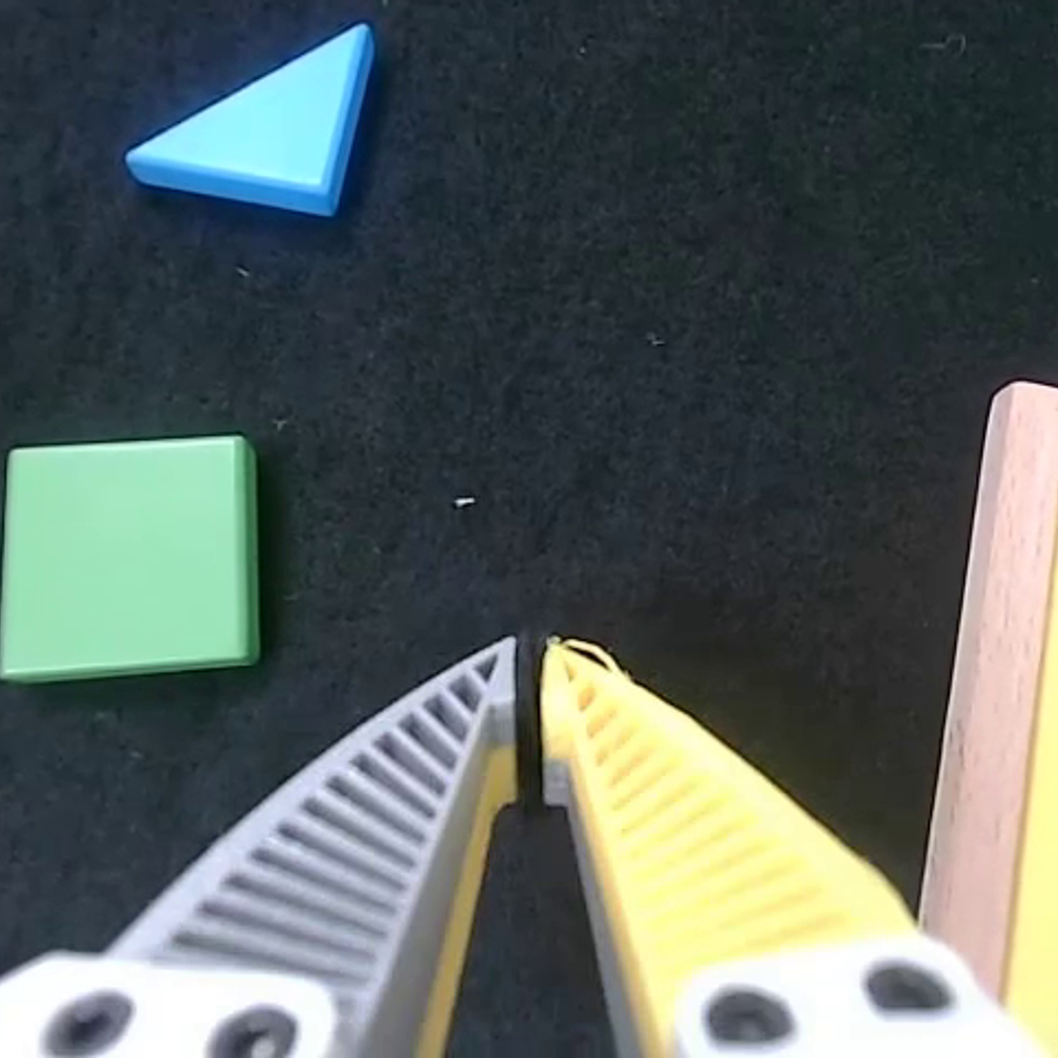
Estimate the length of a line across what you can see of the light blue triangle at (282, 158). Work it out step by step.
Physical size ≈ 2.6 cm
Edge pixels: (242, 86), (314, 214)
Apparent size = √((314 − 242)² + (214 − 86)²) = 147 px
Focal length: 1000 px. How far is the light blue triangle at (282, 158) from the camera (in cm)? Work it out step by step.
Depth = focal length × physical size / apparent size = 1000 × 2.6 / 147 = 17.7 cm
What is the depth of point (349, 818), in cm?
10.0
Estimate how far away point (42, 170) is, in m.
0.175
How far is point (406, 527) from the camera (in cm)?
16.3
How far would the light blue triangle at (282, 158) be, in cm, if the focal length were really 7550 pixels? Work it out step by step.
Depth = focal length × physical size / apparent size = 7550 × 2.6 / 147 = 133.5 cm
